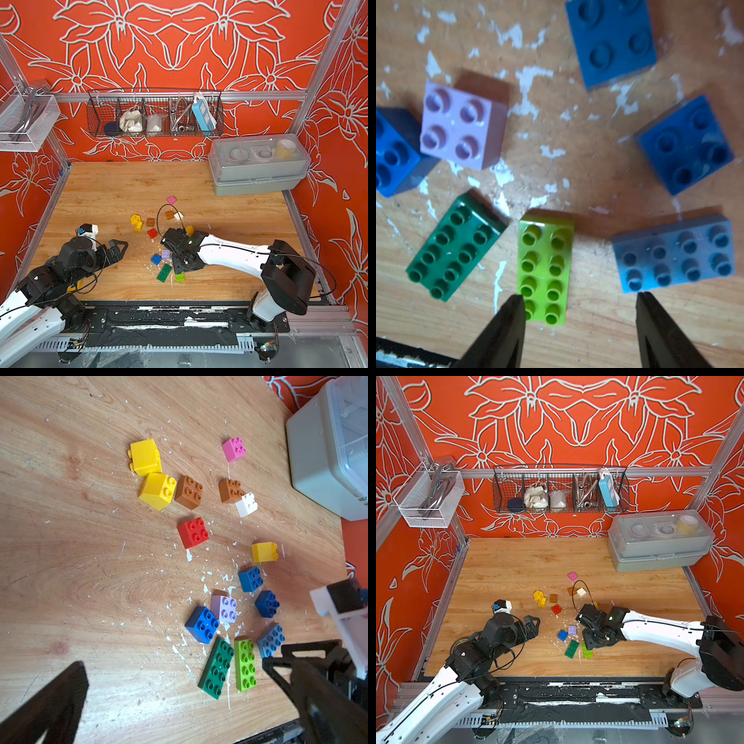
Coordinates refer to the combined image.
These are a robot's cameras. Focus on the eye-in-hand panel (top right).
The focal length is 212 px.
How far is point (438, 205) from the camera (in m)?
0.13
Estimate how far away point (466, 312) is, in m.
0.15
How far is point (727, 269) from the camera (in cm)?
11.7
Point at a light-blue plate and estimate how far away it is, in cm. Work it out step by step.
Location: (674, 258)
Opposite edges: (669, 224), (680, 284)
Apparent span = √((680 − 669)² + (284 − 224)²) = 61 px
True span ≈ 3.3 cm
Depth = focal length × true span ÷ apparent span = 212 × 3.3 ÷ 61 = 11.5 cm
